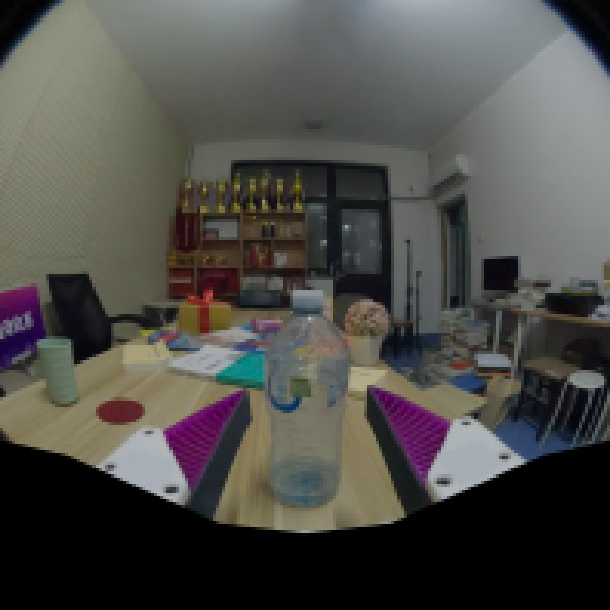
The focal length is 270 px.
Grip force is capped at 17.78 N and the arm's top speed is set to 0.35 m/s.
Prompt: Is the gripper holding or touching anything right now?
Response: It doesn't appear to be; its jaws are open.

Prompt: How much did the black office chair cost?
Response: The photo doesn't show what the chair cost, so I can't tell.

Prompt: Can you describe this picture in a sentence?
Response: It is a wide-angle view of a cluttered office, with a wooden desk in front holding a clear bottle, a green cup, papers and a gift box, and shelves of gold trophies at the back.

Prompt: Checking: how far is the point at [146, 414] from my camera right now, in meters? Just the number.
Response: 0.37

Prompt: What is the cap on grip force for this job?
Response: 17.78 N

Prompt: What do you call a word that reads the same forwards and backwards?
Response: A palindrome

